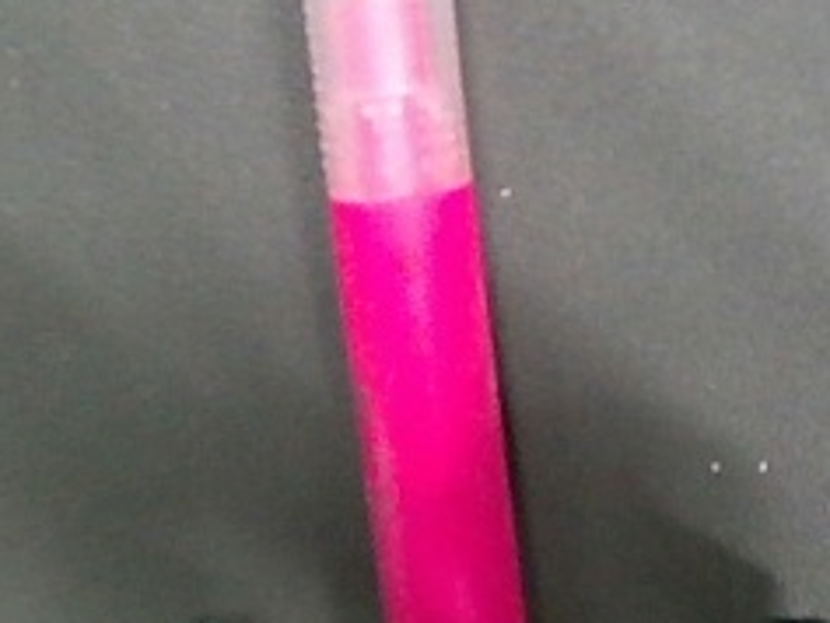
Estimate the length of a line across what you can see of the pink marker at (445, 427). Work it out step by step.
Physical size: about 1.5 cm
Opposite edges: (363, 438), (502, 421)
Size in the image = sqrt((502 - 363)^2 + (438 - 421)^2) = 140 px
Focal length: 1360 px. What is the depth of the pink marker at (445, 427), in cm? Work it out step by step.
Distance = focal length * physical size / size in the image = 1360 * 1.5 / 140 = 14.6 cm
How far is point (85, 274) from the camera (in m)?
0.15
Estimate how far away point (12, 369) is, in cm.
15.3
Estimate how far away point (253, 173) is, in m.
0.15
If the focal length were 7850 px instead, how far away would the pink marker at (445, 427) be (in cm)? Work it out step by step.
Distance = focal length * physical size / size in the image = 7850 * 1.5 / 140 = 84.1 cm
